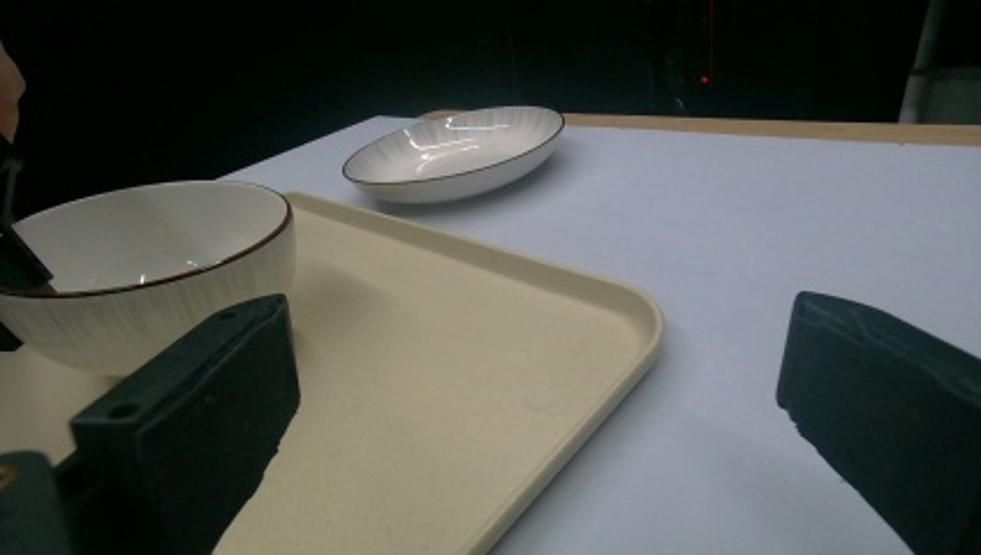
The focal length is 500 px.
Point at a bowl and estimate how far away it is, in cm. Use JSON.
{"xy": [149, 267], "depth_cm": 26.9}
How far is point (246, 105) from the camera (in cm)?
73.3
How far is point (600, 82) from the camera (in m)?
1.609
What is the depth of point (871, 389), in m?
0.071
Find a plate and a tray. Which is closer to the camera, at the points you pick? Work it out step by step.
Plate: at (456, 149), depth ≈ 45.2 cm
Tray: at (487, 348), depth ≈ 21.5 cm
Comparison: 21.5 < 45.2
Closer: tray
